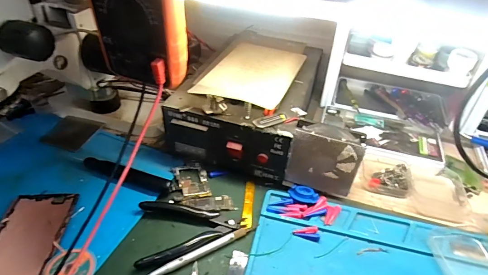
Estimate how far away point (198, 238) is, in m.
0.351
